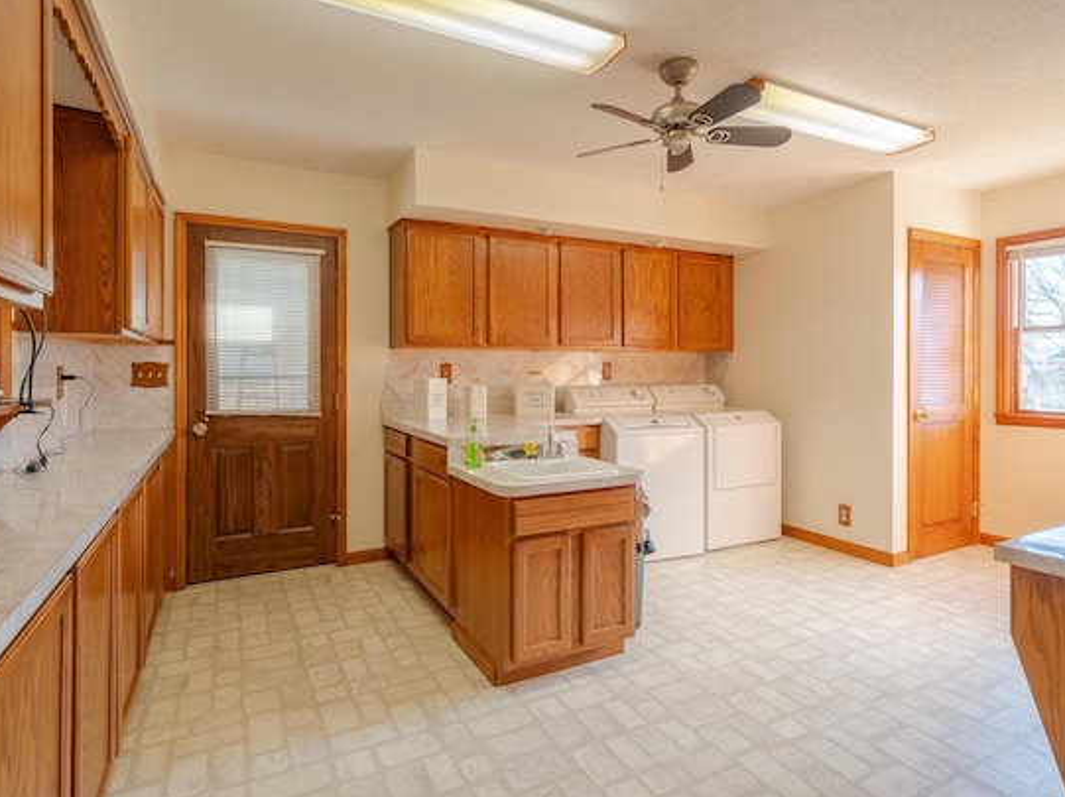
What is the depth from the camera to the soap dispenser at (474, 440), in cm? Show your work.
Opposite edges: (473, 417), (473, 469)
Physical span across the view ≈ 24.2 cm
Apparent span = 469 - 417 = 52 px
Focal length ≈ 570 px
Distance = focal length * physical span / apparent span = 570 * 24.2 / 52 = 265.3 cm
